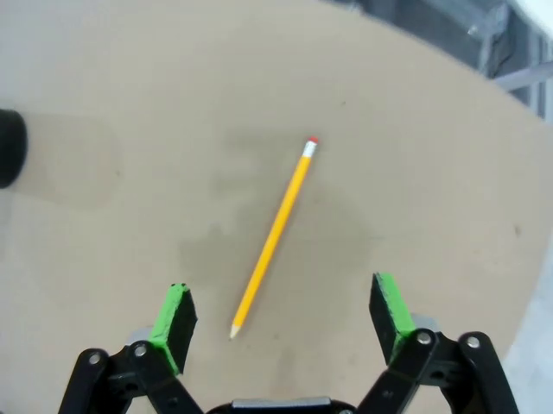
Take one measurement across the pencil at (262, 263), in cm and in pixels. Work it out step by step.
True span ≈ 18.7 cm
Edge pixels: (232, 338), (314, 137)
Span in pixels = sqrt((314 - 232)^2 + (338 - 137)^2) = 217 px
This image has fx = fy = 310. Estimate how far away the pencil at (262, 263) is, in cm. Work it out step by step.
Depth = focal length * true span / span in pixels = 310 * 18.7 / 217 = 26.7 cm
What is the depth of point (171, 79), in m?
0.23
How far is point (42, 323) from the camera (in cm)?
24.4
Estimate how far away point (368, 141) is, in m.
0.26
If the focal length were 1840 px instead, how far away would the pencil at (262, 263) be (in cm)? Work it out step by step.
Depth = focal length * true span / span in pixels = 1840 * 18.7 / 217 = 158.6 cm
